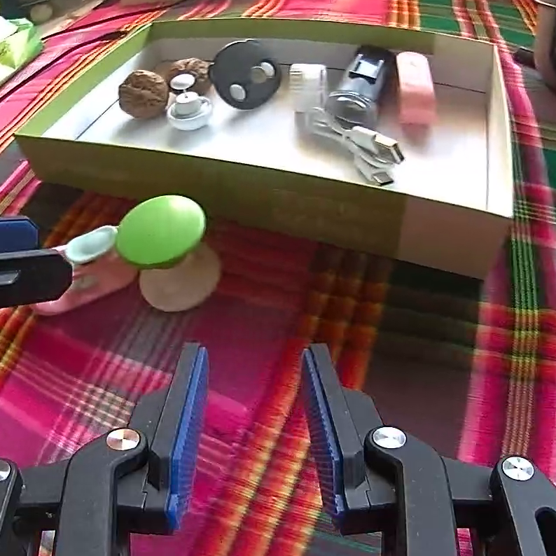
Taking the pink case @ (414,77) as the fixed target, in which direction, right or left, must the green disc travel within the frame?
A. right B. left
A. right
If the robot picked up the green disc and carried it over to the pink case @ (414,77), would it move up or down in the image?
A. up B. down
A. up
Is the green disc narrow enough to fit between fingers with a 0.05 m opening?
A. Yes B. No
A. Yes
